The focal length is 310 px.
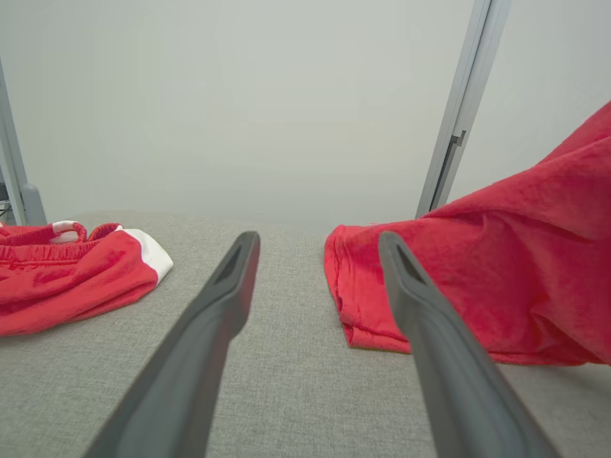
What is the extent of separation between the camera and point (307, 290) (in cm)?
32.5

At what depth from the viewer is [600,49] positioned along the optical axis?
0.56 meters

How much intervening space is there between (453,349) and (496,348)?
0.808ft

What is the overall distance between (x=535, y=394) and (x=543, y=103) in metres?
0.64

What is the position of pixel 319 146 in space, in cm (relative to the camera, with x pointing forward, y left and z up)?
(69.7, -3.2, 18.6)

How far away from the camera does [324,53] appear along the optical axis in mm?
614

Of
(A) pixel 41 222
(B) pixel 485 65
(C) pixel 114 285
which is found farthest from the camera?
(A) pixel 41 222

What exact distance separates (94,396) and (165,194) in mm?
636

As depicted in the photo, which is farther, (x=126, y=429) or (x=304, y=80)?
(x=304, y=80)

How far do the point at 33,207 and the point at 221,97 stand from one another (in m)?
0.59

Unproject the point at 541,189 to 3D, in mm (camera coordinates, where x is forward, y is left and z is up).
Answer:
(209, -168, 28)

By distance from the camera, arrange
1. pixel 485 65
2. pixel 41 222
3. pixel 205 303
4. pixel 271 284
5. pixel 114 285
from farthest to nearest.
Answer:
pixel 41 222 > pixel 485 65 > pixel 271 284 > pixel 114 285 > pixel 205 303

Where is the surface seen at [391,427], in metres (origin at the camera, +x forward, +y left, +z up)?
(0.207, -0.058, -0.133)

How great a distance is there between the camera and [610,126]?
7.33 inches

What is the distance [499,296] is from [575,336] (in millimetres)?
59

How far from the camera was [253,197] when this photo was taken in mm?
769

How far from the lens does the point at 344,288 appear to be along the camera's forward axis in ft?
1.02

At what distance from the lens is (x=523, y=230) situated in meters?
0.22

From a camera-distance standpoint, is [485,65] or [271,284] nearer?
[271,284]

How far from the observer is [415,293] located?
0.08m

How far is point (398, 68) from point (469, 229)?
48.8 centimetres

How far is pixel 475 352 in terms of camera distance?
62 millimetres

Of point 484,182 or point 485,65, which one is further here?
point 484,182
